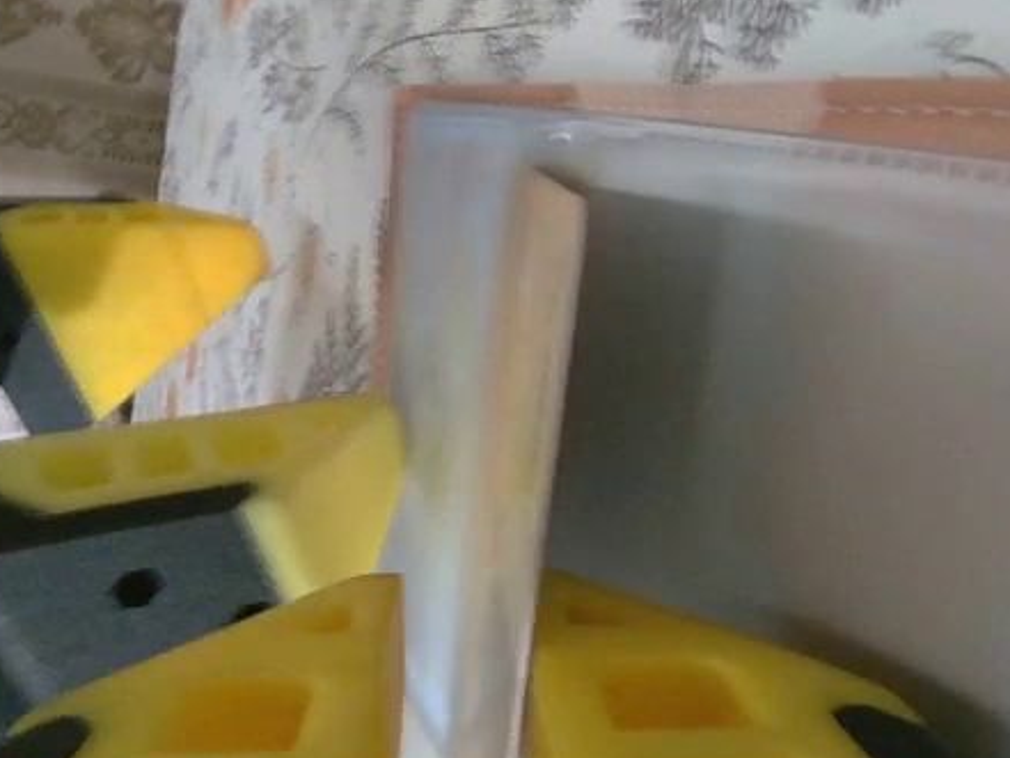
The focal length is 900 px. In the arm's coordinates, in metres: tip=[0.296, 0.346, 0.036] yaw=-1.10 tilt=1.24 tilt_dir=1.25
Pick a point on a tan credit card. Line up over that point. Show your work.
Tan credit card: pixel (527, 369)
Going straight down, the gripper lands at: (648, 604)
Offset right in the image ≈ -0.004 m
Offset up in the image ≈ 0.028 m
Image right, in the arm's axes = (cos(yaw), sin(yaw)) = (cos(-1.10), sin(-1.10)) = (0.454, -0.891)
Image up, in the arm's axes = (-sin(yaw), cos(yaw)) = (0.891, 0.454)
Move = offset right * image right + offset up * image up = -0.004 * (0.454, -0.891) + 0.028 * (0.891, 0.454) = (0.023, 0.016) m
Target = tip + move = (0.296, 0.346) + (0.023, 0.016) = (0.319, 0.362) m
Length of the move = sqrt(0.023^2 + 0.016^2) = 0.028 m
Lined up to begin with (within 0.02 m)? 0.028 >= 0.02, so no
